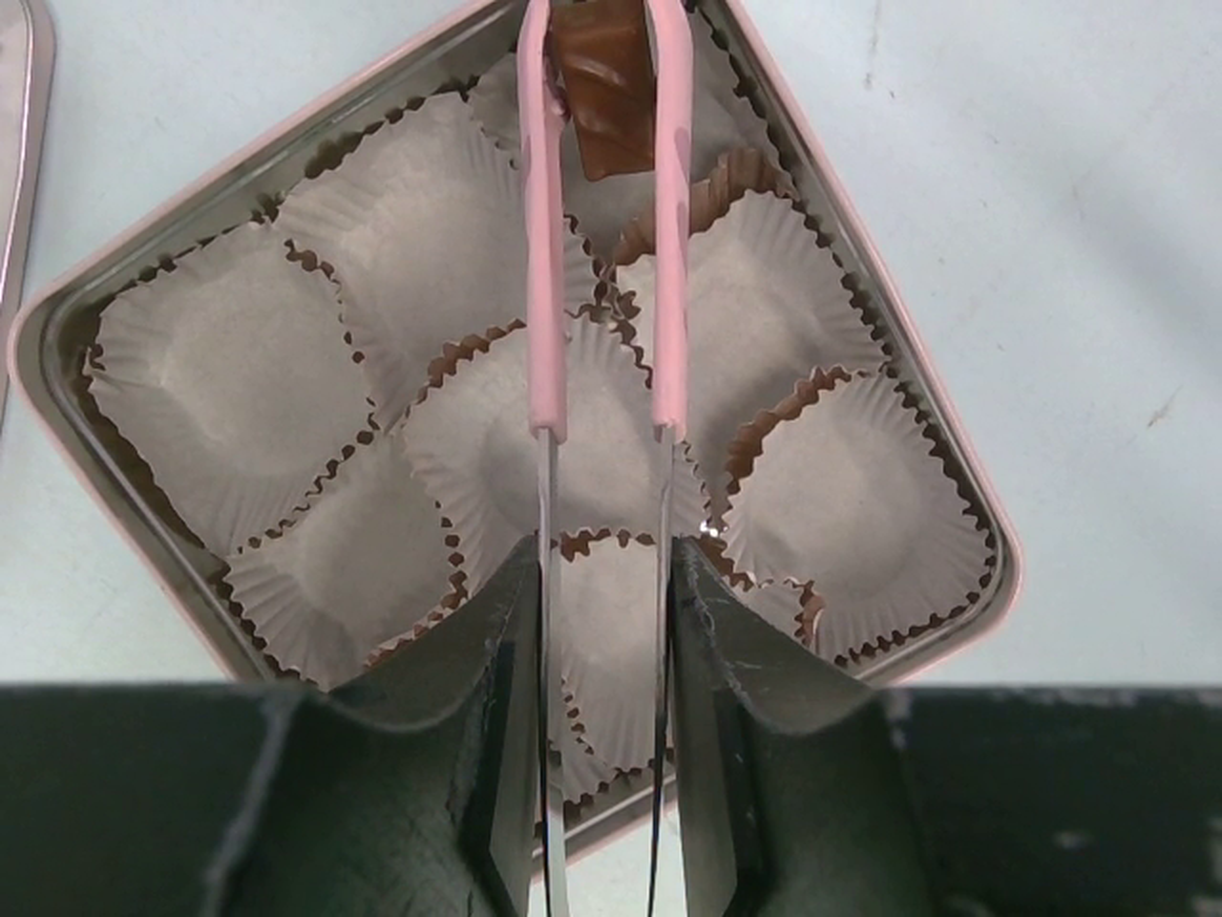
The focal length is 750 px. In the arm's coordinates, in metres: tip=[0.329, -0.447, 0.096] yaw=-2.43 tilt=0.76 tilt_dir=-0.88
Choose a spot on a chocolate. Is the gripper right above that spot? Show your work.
Chocolate: at (600, 37)
Spot straight below the gripper: (608, 506)
Error right in the image ≈ 0.000 m
Error up in the image ≈ 0.101 m
Image right, in the arm's axes = (cos(yaw), sin(yaw)) = (cos(-2.43), sin(-2.43)) = (-0.757, -0.653)
Image up, in the arm's axes = (-sin(yaw), cos(yaw)) = (0.653, -0.757)
Move = error right * image right + error up * image up = 0.000 * (-0.757, -0.653) + 0.101 * (0.653, -0.757) = (0.066, -0.076) m
Goal = tip + move = (0.329, -0.447) + (0.066, -0.076) = (0.395, -0.523) m
Length of the move = sqrt(0.066^2 + (-0.076)^2) = 0.101 m
Lined up (within 0.02 m)? 0.101 >= 0.02, so no
